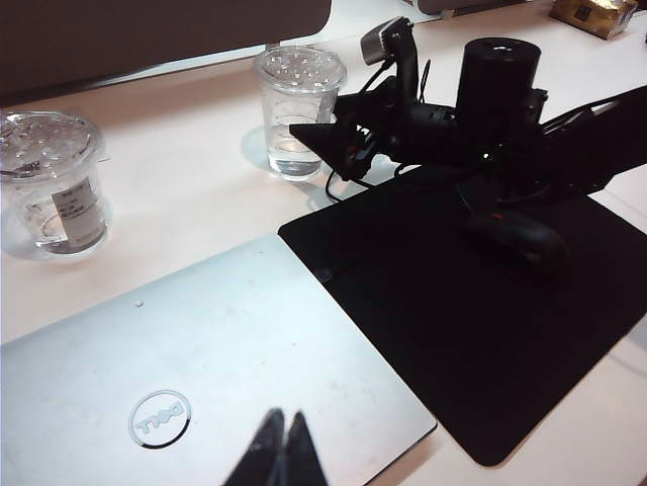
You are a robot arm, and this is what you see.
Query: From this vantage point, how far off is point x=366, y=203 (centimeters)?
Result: 51.8
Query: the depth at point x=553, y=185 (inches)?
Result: 15.2
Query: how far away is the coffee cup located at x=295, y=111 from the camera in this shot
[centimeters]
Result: 46.7
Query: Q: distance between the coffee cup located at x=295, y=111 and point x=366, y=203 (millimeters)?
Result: 127
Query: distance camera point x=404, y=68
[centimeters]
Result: 42.2
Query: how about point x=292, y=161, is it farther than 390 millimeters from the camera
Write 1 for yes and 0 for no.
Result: 1
